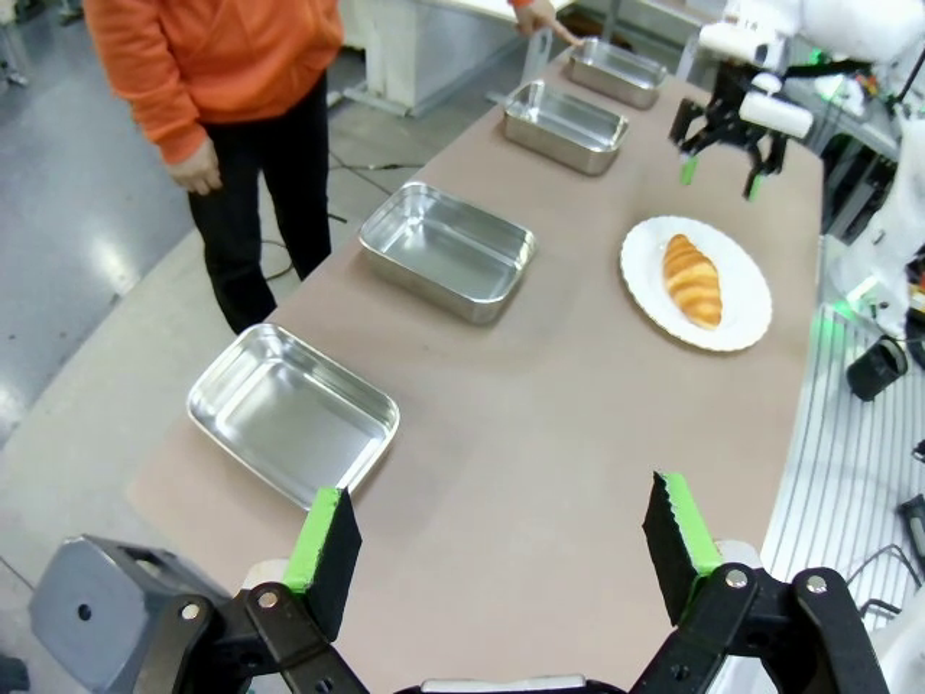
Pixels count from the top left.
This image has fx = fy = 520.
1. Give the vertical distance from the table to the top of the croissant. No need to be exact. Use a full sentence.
The top of the croissant is 0.05 m above the table.
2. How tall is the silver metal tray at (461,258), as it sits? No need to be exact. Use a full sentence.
As it sits, the silver metal tray at (461,258) is 0.05 m tall.
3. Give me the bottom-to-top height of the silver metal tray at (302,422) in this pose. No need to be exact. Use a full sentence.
As it sits, the silver metal tray at (302,422) is 0.05 m tall.
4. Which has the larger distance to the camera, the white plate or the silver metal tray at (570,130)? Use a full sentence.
As for the white plate and the silver metal tray at (570,130), the farther away is the silver metal tray.
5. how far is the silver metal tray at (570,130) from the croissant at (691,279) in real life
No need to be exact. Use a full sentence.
distance from the croissant at (691,279) to the silver metal tray at (570,130) is roughly 0.35 m
